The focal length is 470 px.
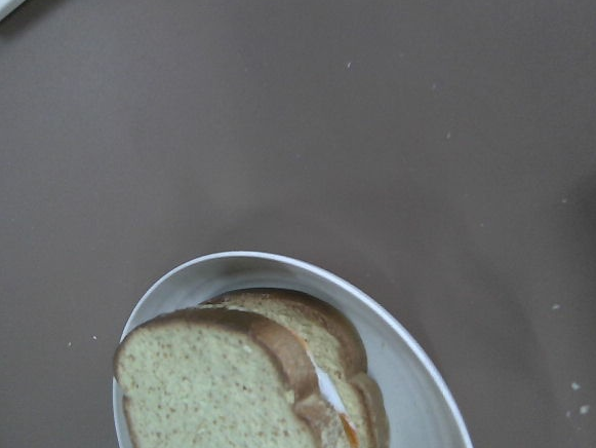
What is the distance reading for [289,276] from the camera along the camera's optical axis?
22.2 cm

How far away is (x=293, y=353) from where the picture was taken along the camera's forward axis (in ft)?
0.61

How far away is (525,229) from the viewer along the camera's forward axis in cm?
18.7

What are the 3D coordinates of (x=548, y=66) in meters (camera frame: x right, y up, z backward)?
(0.093, 0.058, -0.175)

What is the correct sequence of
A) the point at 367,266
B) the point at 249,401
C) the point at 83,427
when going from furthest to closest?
the point at 83,427 > the point at 367,266 > the point at 249,401

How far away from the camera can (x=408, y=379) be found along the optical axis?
0.702ft

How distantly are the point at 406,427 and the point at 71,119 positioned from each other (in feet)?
0.86

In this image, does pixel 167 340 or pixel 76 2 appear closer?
pixel 167 340

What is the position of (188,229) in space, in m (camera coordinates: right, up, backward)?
(-0.062, -0.003, -0.267)

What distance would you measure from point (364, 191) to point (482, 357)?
0.285 ft

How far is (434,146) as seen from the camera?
0.20m

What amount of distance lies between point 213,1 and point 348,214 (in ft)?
0.42

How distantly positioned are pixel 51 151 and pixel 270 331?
0.699ft

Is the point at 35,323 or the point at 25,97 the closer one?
the point at 25,97

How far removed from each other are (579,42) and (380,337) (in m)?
0.14

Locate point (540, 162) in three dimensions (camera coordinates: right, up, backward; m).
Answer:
(0.092, 0.023, -0.181)

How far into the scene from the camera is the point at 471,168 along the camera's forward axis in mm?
193

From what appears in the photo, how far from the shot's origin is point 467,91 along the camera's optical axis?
0.19 meters

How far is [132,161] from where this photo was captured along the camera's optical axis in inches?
10.96

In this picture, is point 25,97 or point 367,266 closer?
point 367,266

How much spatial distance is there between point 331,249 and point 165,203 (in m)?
0.10

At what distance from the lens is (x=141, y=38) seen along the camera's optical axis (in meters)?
0.26

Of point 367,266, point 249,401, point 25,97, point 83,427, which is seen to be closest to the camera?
point 249,401
